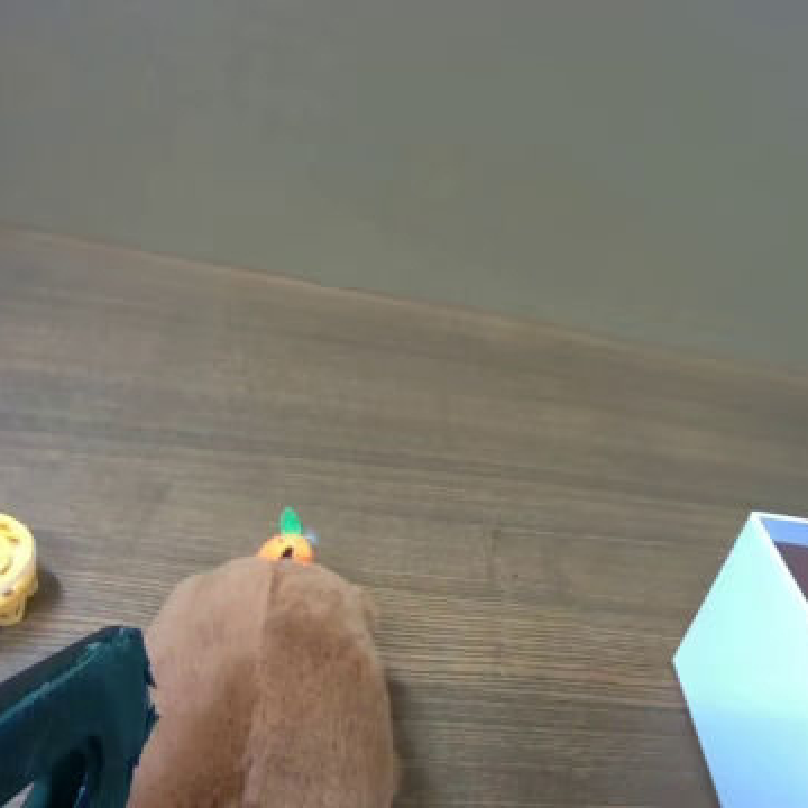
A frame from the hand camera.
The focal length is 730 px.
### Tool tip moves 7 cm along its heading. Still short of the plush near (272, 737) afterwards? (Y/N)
N

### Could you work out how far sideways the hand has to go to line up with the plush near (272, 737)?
left: 2.2 in

